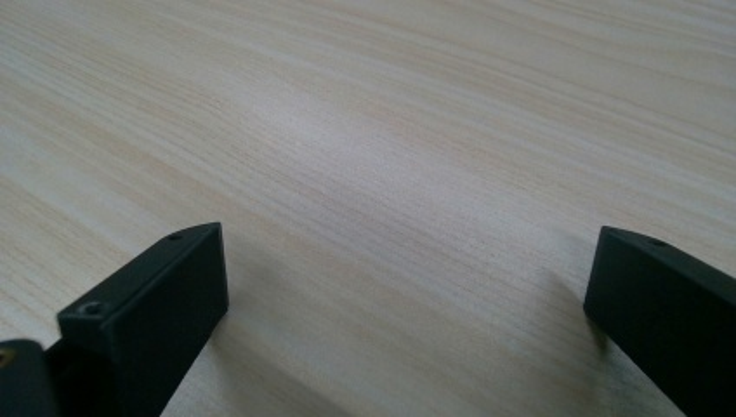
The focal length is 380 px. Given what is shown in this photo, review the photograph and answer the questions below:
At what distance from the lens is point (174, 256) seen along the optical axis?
2.54 inches

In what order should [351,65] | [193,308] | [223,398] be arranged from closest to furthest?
[193,308] < [223,398] < [351,65]

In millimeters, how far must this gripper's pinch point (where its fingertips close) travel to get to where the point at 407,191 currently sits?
12

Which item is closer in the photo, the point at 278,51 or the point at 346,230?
the point at 346,230

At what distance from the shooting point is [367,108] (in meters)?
0.128

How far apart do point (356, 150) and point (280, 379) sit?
6.9 cm

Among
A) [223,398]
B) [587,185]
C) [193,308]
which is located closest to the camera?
[193,308]

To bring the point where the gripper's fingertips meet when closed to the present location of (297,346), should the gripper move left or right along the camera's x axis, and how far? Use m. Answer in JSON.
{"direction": "left", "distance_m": 0.026}

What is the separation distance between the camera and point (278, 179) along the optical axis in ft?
0.378

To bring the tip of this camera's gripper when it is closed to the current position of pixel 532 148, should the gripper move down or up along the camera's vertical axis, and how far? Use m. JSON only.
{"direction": "up", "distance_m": 0.026}

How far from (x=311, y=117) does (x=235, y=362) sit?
77mm

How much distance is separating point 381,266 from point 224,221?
0.047 metres

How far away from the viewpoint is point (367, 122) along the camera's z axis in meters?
0.125

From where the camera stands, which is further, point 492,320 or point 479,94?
point 479,94

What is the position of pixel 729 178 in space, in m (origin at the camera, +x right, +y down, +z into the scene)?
(0.112, -0.009, 0.116)

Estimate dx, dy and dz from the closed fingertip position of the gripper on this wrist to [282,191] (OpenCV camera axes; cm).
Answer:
(-3.4, -1.1, 0.1)

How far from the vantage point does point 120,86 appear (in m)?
0.132

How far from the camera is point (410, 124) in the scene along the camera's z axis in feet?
0.411

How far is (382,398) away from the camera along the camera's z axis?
8.8 centimetres

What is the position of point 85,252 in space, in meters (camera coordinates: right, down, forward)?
(-0.078, 0.012, 0.104)

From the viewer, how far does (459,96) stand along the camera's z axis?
0.131 m

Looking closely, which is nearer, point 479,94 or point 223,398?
point 223,398

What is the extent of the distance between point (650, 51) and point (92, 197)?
0.199 metres

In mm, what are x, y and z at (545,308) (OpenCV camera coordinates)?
(47, 26, 98)

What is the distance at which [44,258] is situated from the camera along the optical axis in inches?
4.07

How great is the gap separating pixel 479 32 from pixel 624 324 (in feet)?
0.381

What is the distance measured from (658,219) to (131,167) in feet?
0.525
